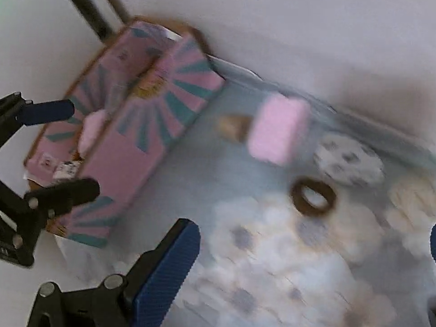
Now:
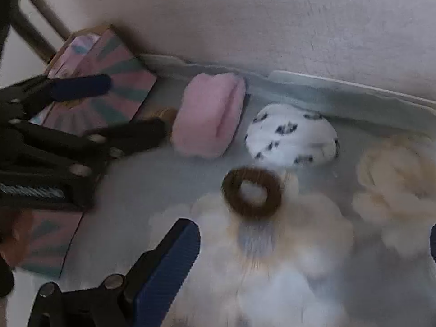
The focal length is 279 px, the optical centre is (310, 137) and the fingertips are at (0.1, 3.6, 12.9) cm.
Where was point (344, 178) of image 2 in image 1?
[381, 197]
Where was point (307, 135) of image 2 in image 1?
[363, 164]
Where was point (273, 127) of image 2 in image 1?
[338, 153]
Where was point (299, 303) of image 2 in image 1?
[340, 281]
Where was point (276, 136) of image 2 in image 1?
[340, 160]
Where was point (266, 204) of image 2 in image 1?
[324, 207]
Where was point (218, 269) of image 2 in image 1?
[279, 251]
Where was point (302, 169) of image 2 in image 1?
[354, 187]
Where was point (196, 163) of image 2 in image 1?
[264, 166]
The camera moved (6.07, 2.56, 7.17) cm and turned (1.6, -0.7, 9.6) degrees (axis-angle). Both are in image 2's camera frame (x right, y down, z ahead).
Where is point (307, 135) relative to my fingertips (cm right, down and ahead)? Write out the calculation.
Same point in image 1: (363, 164)
Lens distortion: small
Corrected for the turn = (363, 164) rotated by (-1.6, 0.7, -9.6) degrees = (371, 162)
Disparity in x = 371 - 307 = 64 px
Pixels from centre = 371 - 310 = 61 px
Depth = (focal length · move right - pixels from centre · move ahead) / disparity = (279 · 6.07 - 61 · 7.17) / 64 = (1693.53 - 437.37) / 64 = 1256.16 / 64 = 19.6 cm
Right of the camera = (x - centre x) · depth / focal length = (307 - 310) · 19.6 / 279 = -0.2 cm
Down from the camera = (y - centre y) · depth / focal length = (135 - 137) · 19.6 / 279 = -0.1 cm
Offset = (right, down, depth) - fingertips = (-0.2, -0.1, 19.6) - (0.1, 3.6, 12.9) = (-0.3, -3.7, 6.7) cm
If I closed now, would that point be between the fingertips? no
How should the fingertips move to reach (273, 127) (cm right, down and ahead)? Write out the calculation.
Same point in image 1: (338, 153)
Lens distortion: small
Corrected for the turn = (338, 153) rotated by (-1.6, 0.7, -9.6) degrees = (344, 156)
Disparity in x = 344 - 273 = 71 px
Pixels from centre = 344 - 310 = 34 px
Depth = (focal length · move right - pixels from centre · move ahead) / disparity = (279 · 6.07 - 34 · 7.17) / 71 = (1693.53 - 243.78) / 71 = 1449.75 / 71 = 20.4 cm
Right of the camera = (x - centre x) · depth / focal length = (273 - 310) · 20.4 / 279 = -2.7 cm
Down from the camera = (y - centre y) · depth / focal length = (127 - 137) · 20.4 / 279 = -0.7 cm
Offset = (right, down, depth) - fingertips = (-2.7, -0.7, 20.4) - (0.1, 3.6, 12.9) = (-2.8, -4.3, 7.5) cm
If I closed now, would that point be between the fingertips? no
